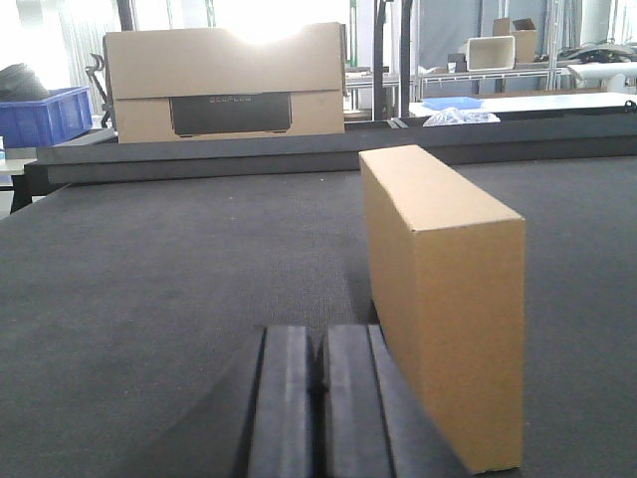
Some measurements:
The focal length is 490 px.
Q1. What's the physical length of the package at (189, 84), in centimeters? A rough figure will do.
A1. It comes to about 47 cm.

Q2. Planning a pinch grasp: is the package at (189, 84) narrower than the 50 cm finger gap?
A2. yes

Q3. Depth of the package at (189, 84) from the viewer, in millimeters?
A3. Estimated at 992 mm.

